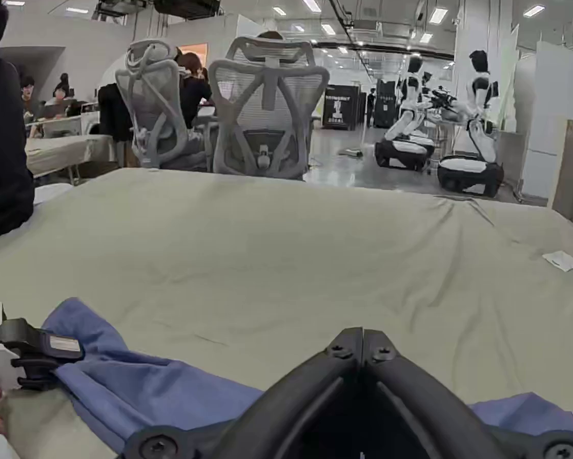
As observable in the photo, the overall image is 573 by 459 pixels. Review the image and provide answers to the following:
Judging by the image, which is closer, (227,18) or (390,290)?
(390,290)

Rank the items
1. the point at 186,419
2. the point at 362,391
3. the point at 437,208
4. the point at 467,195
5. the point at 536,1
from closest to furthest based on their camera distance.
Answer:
the point at 362,391 < the point at 186,419 < the point at 437,208 < the point at 467,195 < the point at 536,1

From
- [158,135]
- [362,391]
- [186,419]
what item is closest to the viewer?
[362,391]

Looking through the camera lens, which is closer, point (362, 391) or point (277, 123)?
point (362, 391)

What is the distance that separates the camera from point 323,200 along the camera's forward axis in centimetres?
90.9

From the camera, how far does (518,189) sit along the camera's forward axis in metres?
2.384

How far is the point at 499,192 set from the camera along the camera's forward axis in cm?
256.3

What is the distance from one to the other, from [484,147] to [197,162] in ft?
8.747

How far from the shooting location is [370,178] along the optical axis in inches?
121.10

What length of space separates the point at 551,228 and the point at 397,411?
0.962 meters

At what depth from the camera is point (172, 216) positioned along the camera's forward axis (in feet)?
2.568

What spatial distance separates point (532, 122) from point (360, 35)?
6033mm

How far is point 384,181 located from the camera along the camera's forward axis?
2984 millimetres

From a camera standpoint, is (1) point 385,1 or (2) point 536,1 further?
(1) point 385,1

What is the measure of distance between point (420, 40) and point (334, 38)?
2.292 m

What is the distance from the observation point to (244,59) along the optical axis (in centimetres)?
103.1

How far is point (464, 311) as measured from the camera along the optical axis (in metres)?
0.393

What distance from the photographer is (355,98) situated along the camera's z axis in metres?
6.489

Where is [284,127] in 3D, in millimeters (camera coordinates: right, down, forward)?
(-24, -455, 1270)

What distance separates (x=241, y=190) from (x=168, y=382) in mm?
757

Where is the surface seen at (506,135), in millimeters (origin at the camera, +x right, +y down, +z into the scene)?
(2592, -1127, 2667)

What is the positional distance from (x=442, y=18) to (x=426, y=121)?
3.907 m

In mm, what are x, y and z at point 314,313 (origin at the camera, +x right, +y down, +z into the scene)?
(39, 125, 429)
